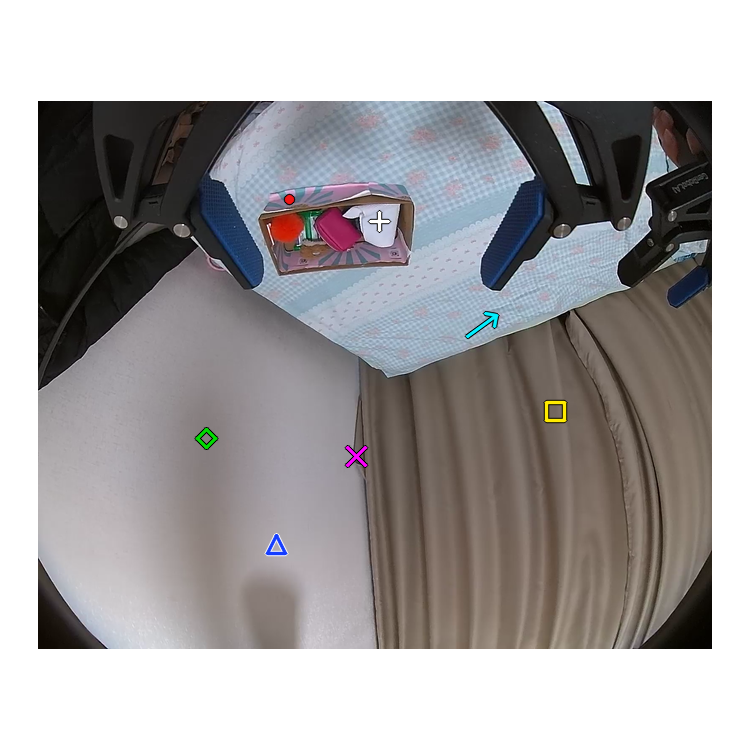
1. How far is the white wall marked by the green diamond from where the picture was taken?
The camera is 58 cm from the white wall marked by the green diamond.
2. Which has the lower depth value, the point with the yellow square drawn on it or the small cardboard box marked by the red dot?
The closer one is the small cardboard box marked by the red dot.
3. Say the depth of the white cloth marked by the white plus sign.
Around 49 cm.
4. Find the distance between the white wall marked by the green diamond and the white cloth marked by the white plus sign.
roughly 71 cm
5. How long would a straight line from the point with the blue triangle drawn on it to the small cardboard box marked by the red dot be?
~95 cm
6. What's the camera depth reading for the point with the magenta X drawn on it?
109 cm or so.
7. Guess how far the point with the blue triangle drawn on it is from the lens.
62 cm from the camera.
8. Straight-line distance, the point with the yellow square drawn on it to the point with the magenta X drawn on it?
It's about 85 cm.
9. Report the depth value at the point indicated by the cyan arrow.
87 cm, roughly.
